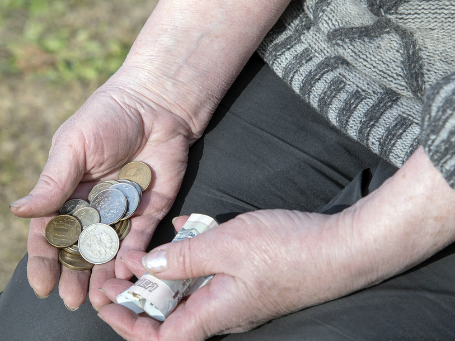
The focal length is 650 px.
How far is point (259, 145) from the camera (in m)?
0.419
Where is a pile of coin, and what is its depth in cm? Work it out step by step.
Pixel: (98, 219)
Endpoints: (59, 260), (148, 166)
Span in pixels = √((148 − 59)² + (260 − 166)²) = 129 px
Actual span ≈ 8.3 cm
Depth = focal length × actual span ÷ span in pixels = 650 × 8.3 ÷ 129 = 41.8 cm
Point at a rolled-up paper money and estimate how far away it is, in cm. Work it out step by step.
Pixel: (166, 290)
Endpoints: (139, 313), (211, 219)
Span in pixels = √((211 − 139)² + (313 − 219)²) = 118 px
Actual span ≈ 6.3 cm
Depth = focal length × actual span ÷ span in pixels = 650 × 6.3 ÷ 118 = 34.7 cm
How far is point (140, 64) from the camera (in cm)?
43.7
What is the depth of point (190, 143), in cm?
44.6
